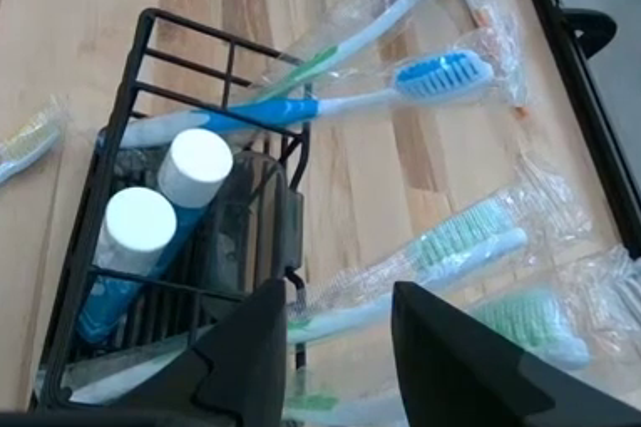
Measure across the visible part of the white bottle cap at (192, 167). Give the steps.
Real size ≈ 2.0 cm
Opposite edges: (167, 155), (220, 182)
Size in pixels = √((220 − 167)² + (182 − 155)²) = 59 px
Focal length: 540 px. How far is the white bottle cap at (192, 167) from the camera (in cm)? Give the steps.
Distance = focal length × real size / size in pixels = 540 × 2.0 / 59 = 18.3 cm
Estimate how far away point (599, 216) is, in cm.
46.5
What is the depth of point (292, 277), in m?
0.189
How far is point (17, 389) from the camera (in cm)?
22.3
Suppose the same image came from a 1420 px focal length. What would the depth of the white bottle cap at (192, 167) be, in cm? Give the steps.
Distance = focal length × real size / size in pixels = 1420 × 2.0 / 59 = 48.1 cm
